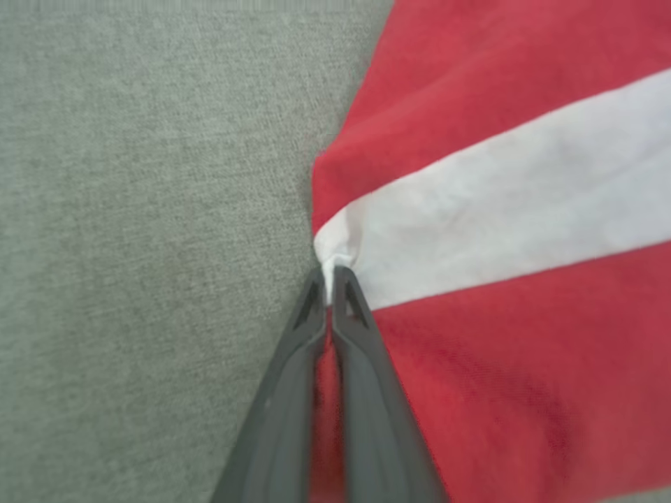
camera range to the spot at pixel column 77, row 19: 9.9 centimeters.
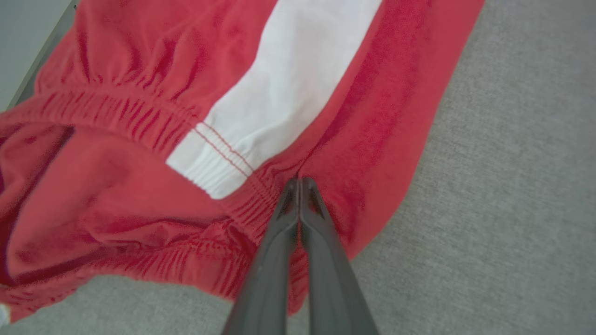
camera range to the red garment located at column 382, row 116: 10.4 centimeters.
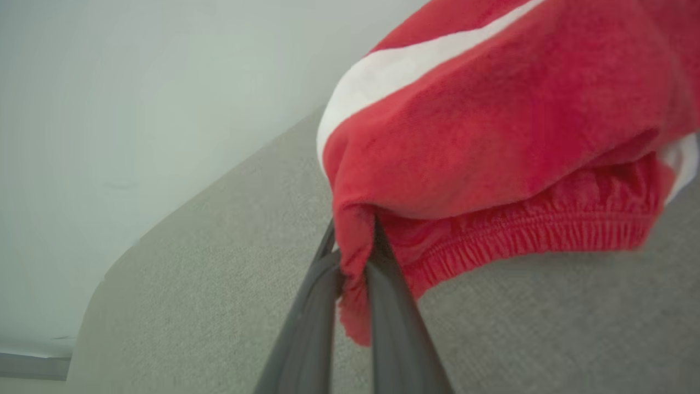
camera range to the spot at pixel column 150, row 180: 45.2 centimeters.
